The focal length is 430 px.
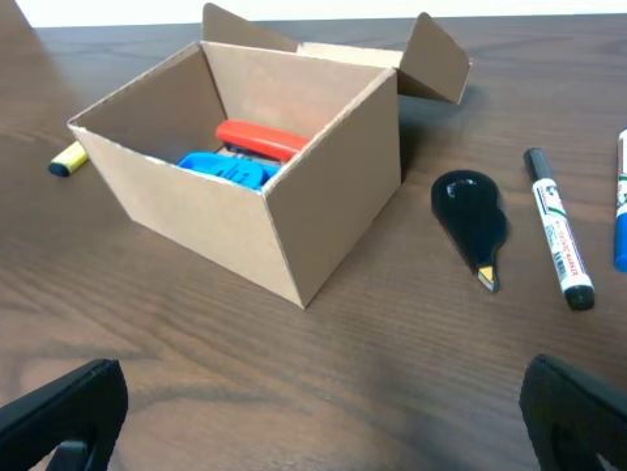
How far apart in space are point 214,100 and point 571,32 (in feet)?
1.306

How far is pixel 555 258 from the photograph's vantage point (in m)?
0.253

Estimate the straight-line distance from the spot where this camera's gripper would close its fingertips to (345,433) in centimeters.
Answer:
14.0

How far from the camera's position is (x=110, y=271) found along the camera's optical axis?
331 millimetres

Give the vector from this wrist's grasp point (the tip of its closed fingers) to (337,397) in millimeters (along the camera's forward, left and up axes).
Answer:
(136, -12, -54)

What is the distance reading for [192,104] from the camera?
37.6 centimetres

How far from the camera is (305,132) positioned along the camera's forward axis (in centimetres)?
36.0

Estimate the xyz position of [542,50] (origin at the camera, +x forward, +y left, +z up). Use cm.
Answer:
(44.5, -24.5, 19.7)

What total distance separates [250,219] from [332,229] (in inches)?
2.37

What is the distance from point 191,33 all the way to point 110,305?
1.756 feet

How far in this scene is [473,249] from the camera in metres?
0.265

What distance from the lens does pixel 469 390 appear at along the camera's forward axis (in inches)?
8.66

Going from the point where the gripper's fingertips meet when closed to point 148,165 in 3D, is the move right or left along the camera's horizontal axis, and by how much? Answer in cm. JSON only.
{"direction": "left", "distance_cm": 10.1}

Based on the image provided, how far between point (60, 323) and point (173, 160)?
0.160 m

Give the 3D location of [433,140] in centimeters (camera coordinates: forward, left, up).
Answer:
(37.2, -10.6, 8.3)

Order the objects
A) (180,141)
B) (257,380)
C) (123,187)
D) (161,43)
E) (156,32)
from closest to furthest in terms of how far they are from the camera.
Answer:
1. (257,380)
2. (123,187)
3. (180,141)
4. (161,43)
5. (156,32)

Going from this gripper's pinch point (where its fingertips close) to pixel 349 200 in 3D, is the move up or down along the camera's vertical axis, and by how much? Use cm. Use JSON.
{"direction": "up", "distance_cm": 5.7}

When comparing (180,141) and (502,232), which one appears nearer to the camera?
(502,232)

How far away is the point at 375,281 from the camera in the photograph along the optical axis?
0.279 meters

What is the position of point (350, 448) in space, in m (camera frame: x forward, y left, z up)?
(0.212, -0.019, -0.107)

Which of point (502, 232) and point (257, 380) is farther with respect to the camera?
point (502, 232)

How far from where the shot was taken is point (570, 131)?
0.346 metres

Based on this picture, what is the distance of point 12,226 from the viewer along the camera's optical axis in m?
0.399

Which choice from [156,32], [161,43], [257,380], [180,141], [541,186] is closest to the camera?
[257,380]

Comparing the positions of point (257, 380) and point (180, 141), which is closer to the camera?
point (257, 380)

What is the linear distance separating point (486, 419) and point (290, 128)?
0.265m

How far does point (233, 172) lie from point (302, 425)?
0.199 meters
